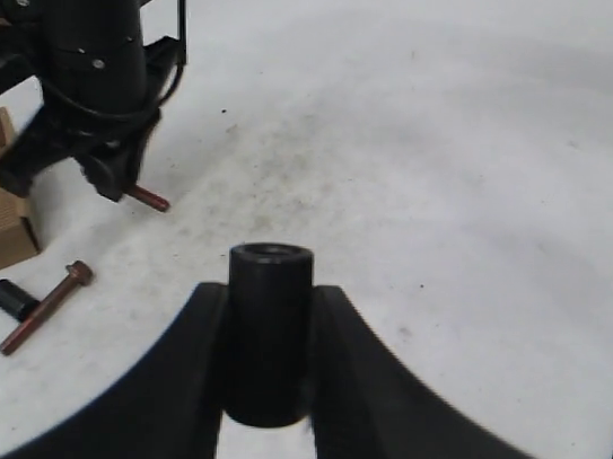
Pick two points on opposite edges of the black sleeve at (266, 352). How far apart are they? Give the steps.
True size ≈ 3.6 cm
Edge pixels: (263, 428), (271, 244)
Size in pixels = √((271 - 263)² + (428 - 244)²) = 184 px
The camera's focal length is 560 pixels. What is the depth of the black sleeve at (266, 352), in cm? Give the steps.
Depth = focal length · true size / size in pixels = 560 · 3.6 / 184 = 11.0 cm
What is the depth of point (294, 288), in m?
0.109
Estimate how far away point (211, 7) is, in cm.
68.6
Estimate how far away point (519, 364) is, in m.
0.330
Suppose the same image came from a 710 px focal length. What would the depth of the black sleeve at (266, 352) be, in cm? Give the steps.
Depth = focal length · true size / size in pixels = 710 · 3.6 / 184 = 13.9 cm
